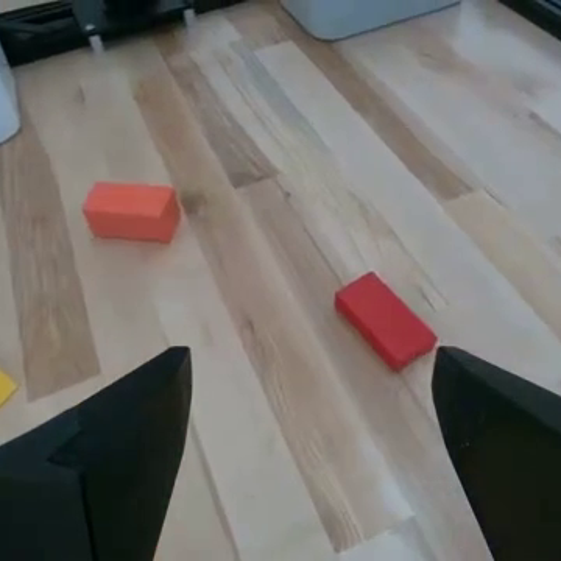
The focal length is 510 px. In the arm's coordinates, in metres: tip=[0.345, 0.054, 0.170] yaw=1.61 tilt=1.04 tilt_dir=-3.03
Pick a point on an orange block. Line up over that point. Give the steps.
Orange block: at (131, 209)
Where the gripper would land: (338, 548)
Offset right in the picture: about -0.126 m
Offset up in the picture: about 0.210 m
Picture right, in the arm's axes = (cos(yaw), sin(yaw)) = (cos(1.61), sin(1.61)) = (-0.039, 0.999)
Picture up, in the arm's axes = (-sin(yaw), cos(yaw)) = (-0.999, -0.039)
Move = offset right * picture right + offset up * picture up = -0.126 * (-0.039, 0.999) + 0.210 * (-0.999, -0.039) = (-0.205, -0.134) m
Goal = tip + move = (0.345, 0.054) + (-0.205, -0.134) = (0.140, -0.080) m
Length of the move = sqrt((-0.205)^2 + (-0.134)^2) = 0.245 m
Lined up before moving (within 0.02 m)? 0.245 >= 0.02, so no
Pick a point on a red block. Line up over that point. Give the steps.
Red block: at (398, 335)
Where the gripper would land: (338, 548)
Offset right in the picture: about 0.044 m
Offset up in the picture: about 0.109 m
Picture right, in the arm's axes = (cos(yaw), sin(yaw)) = (cos(1.61), sin(1.61)) = (-0.039, 0.999)
Picture up, in the arm's axes = (-sin(yaw), cos(yaw)) = (-0.999, -0.039)
Move = offset right * picture right + offset up * picture up = 0.044 * (-0.039, 0.999) + 0.109 * (-0.999, -0.039) = (-0.111, 0.040) m
Goal = tip + move = (0.345, 0.054) + (-0.111, 0.040) = (0.234, 0.094) m
Length of the move = sqrt((-0.111)^2 + 0.040^2) = 0.118 m
Lined up before moving (within 0.02 m)? 0.118 >= 0.02, so no
